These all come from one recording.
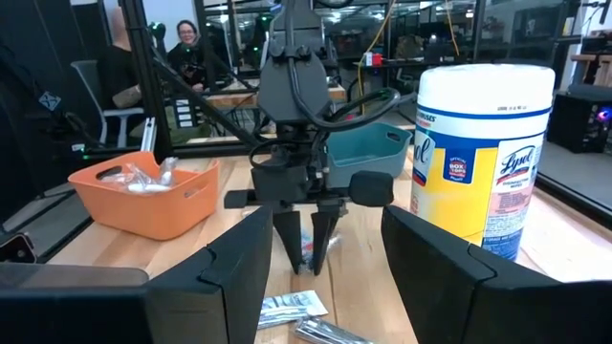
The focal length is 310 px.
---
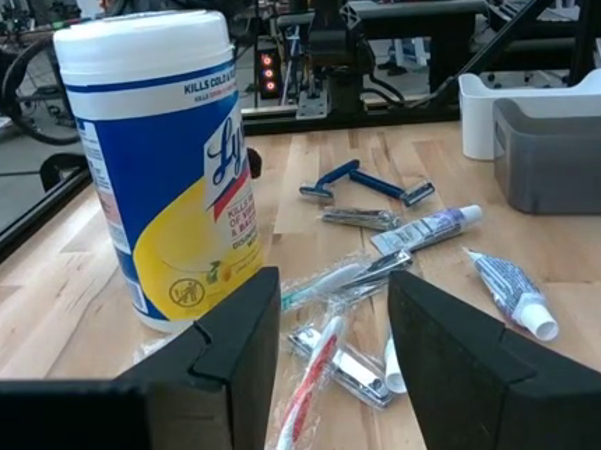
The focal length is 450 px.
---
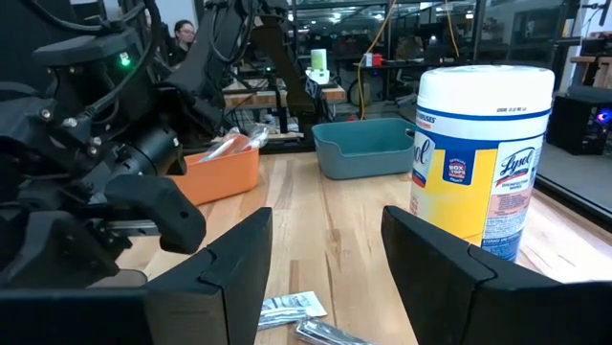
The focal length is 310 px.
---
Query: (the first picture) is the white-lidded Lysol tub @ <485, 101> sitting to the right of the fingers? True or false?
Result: true
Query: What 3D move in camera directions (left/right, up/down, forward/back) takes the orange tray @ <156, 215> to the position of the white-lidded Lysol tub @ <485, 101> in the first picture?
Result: right 32.9 cm; up 10.9 cm; back 17.1 cm
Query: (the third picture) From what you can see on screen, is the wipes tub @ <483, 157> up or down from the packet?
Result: up
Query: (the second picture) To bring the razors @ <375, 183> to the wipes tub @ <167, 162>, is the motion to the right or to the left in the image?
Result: left
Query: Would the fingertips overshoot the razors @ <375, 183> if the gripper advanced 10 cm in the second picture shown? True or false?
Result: false
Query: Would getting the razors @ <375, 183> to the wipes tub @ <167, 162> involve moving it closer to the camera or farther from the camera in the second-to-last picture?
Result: closer
